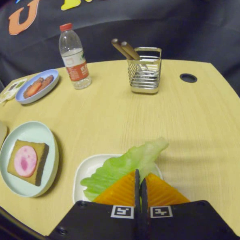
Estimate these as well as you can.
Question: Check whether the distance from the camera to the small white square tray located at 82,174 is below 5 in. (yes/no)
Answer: no

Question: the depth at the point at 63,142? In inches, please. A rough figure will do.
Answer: The point at 63,142 lies at roughly 10 in from the camera.

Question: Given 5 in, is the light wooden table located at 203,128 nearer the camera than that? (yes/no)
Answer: no

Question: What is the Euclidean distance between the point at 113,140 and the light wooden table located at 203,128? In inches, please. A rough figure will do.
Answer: A straight line from the point at 113,140 to the light wooden table located at 203,128 would be 7 in long.

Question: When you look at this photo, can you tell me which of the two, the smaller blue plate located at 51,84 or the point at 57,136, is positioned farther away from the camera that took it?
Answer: For the smaller blue plate located at 51,84 versus the point at 57,136, the deeper object is the smaller blue plate located at 51,84.

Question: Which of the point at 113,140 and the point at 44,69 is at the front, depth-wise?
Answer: Of the point at 44,69 and the point at 113,140, the one nearer the lens is the point at 113,140.

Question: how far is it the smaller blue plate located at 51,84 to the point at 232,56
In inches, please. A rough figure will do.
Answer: The real-world distance between the smaller blue plate located at 51,84 and the point at 232,56 is approximately 34 in.

